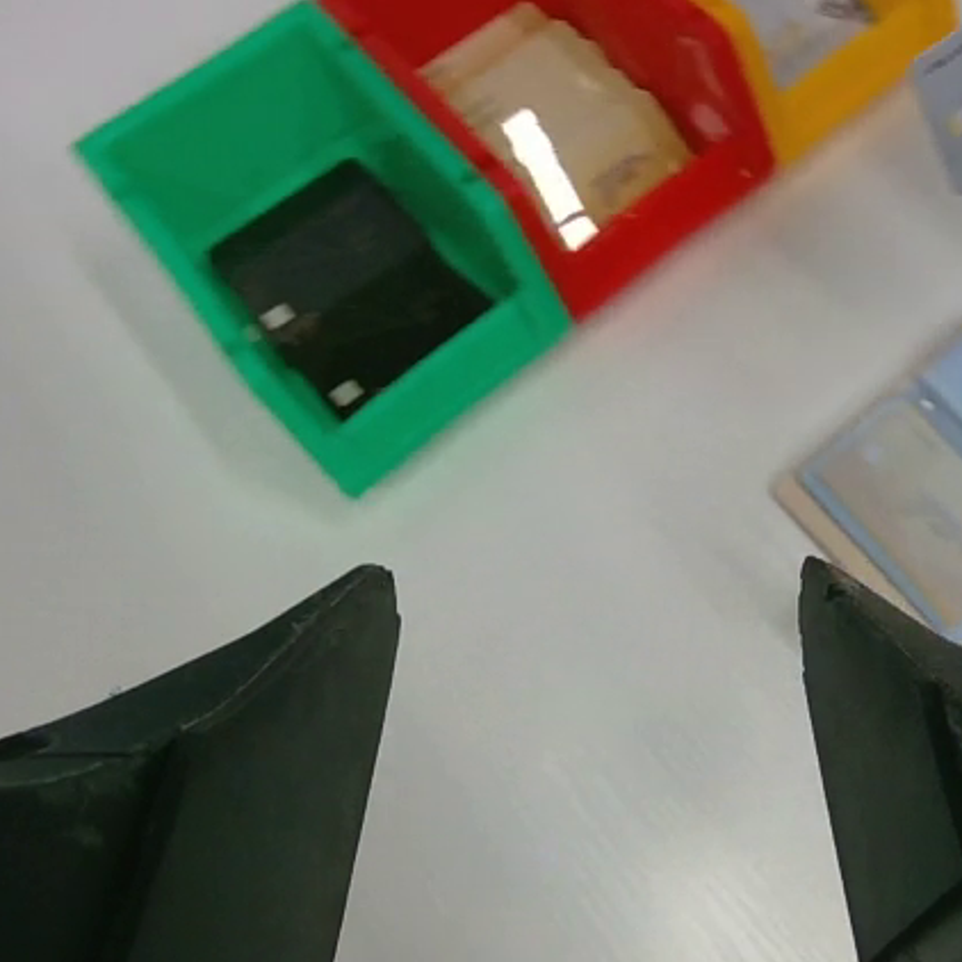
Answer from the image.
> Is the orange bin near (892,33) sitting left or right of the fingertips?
Confirmed: right.
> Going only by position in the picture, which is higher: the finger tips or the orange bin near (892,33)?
In the picture, the orange bin near (892,33) appears higher than the finger tips.
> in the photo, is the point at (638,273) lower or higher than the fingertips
In the photo, the point at (638,273) appears higher than the fingertips.
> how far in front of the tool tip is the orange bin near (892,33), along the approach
Approximately 33.8 cm.
